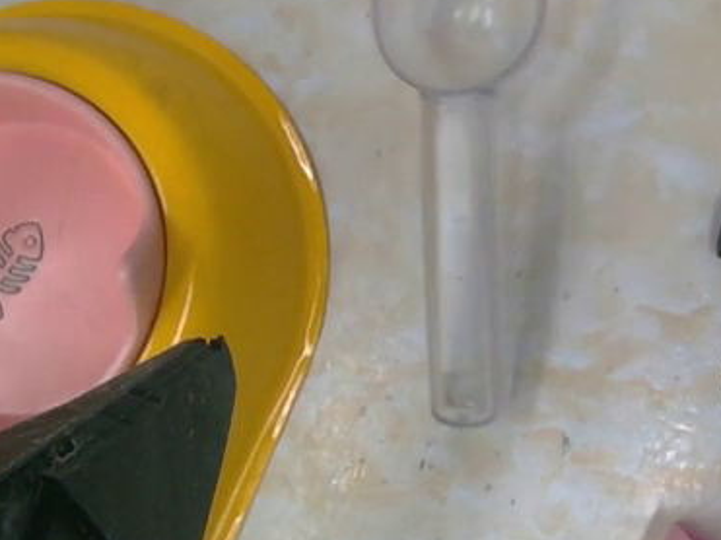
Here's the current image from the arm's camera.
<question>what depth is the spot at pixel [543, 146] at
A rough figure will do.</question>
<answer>Its depth is about 0.31 m.</answer>
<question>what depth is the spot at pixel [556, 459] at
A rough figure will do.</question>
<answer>Its depth is about 0.30 m.</answer>
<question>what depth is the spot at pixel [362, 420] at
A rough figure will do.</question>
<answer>Its depth is about 0.31 m.</answer>
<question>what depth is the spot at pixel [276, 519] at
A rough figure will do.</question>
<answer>Its depth is about 0.32 m.</answer>
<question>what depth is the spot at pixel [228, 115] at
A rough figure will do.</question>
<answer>Its depth is about 0.31 m.</answer>
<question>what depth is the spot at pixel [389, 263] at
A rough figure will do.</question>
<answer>Its depth is about 0.32 m.</answer>
